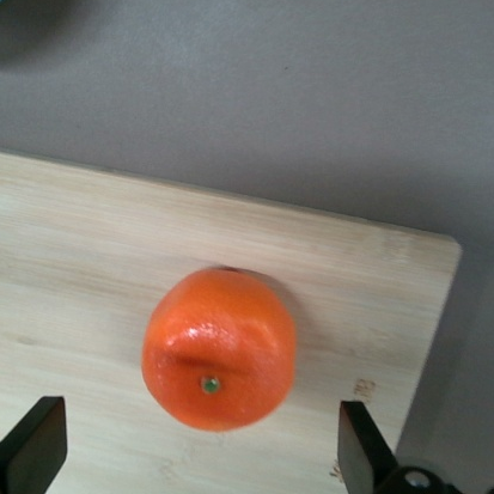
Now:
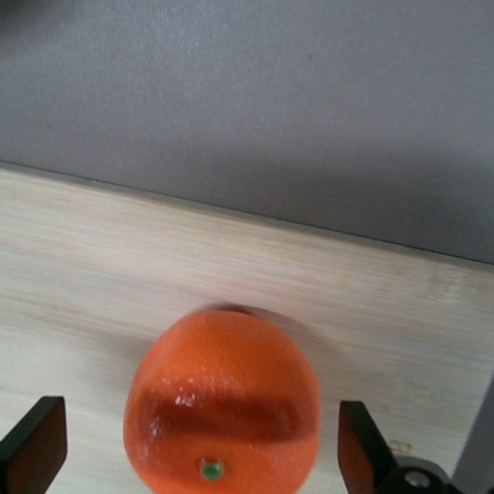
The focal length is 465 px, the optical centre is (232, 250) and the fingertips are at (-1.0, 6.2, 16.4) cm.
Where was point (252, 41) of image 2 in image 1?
[241, 56]
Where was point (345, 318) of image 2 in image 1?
[317, 277]
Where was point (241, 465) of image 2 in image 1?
[232, 382]
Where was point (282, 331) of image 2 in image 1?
[267, 287]
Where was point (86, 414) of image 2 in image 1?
[108, 363]
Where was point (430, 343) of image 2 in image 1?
[386, 296]
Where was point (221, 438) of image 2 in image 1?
[217, 363]
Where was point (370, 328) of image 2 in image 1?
[337, 284]
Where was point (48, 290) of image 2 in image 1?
[77, 258]
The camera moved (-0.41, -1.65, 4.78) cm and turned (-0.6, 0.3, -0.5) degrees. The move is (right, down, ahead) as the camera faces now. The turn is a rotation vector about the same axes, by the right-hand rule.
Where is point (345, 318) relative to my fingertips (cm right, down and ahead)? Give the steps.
Same point in image 1: (317, 277)
Lens distortion: small
With the camera's turn undone = (317, 277) rotated by (0.6, -0.3, 0.5) degrees = (314, 273)
Disparity in y = 273 - 318 = -45 px
Pixels from centre = 273 - 250 = 23 px
Depth = (focal length * move down - pixels from centre * move ahead) / disparity = (465 * (-1.65) - 23 * 4.78) / (-45) = (-767.25 - 109.94) / (-45) = -877.19 / (-45) = 19.5 cm
Right of the camera = (x - centre x) * depth / focal length = (345 - 232) * 19.5 / 465 = 4.7 cm
Down from the camera = (y - centre y) * depth / focal length = (318 - 250) * 19.5 / 465 = 2.9 cm
Offset = (right, down, depth) - fingertips = (4.7, 2.9, 19.5) - (-1.0, 6.2, 16.4) = (5.7, -3.3, 3.1) cm
Between the fingers? no
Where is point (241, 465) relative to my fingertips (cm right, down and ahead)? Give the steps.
Same point in image 1: (232, 382)
Lens distortion: small
With the camera's turn undone = (232, 382) rotated by (0.6, -0.3, 0.5) degrees = (228, 377)
Disparity in y = 377 - 465 = -88 px
Pixels from centre = 377 - 250 = 127 px
Depth = (focal length * move down - pixels from centre * move ahead) / disparity = (465 * (-1.65) - 127 * 4.78) / (-88) = (-767.25 - 607.06) / (-88) = -1374.31 / (-88) = 15.6 cm
Right of the camera = (x - centre x) * depth / focal length = (241 - 232) * 15.6 / 465 = 0.3 cm
Down from the camera = (y - centre y) * depth / focal length = (465 - 250) * 15.6 / 465 = 7.2 cm
Offset = (right, down, depth) - fingertips = (0.3, 7.2, 15.6) - (-1.0, 6.2, 16.4) = (1.3, 1.0, -0.8) cm
Between the fingers? maybe
